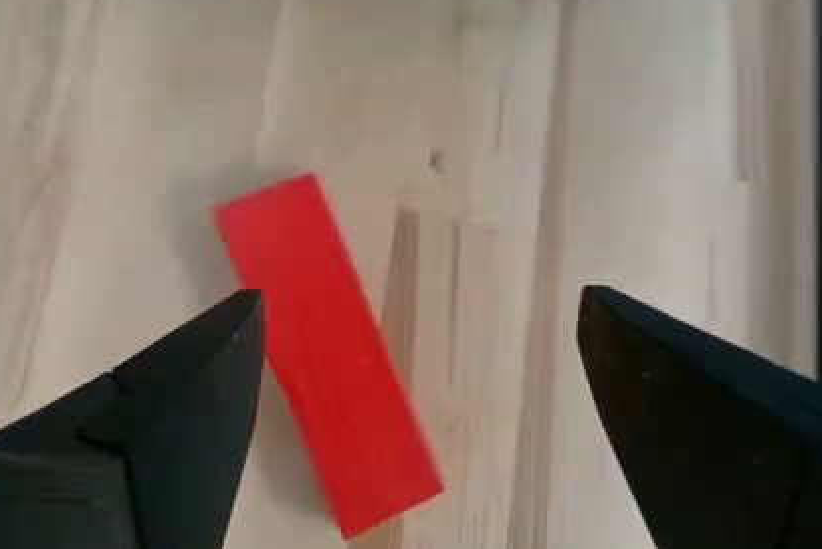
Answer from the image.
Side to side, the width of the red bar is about 31 mm.
